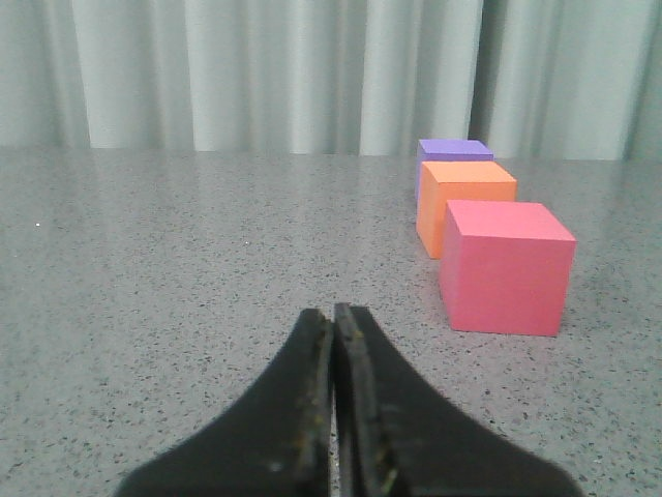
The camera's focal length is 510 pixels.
The estimated distance from the matte orange cube at column 481, row 180 to the pinkish-red cube at column 509, row 253 is 0.107 m.
The real width of the pinkish-red cube at column 509, row 253 is roughly 0.076 m.
Of the matte orange cube at column 481, row 180 and the pinkish-red cube at column 509, row 253, the one in front from the camera's view is the pinkish-red cube.
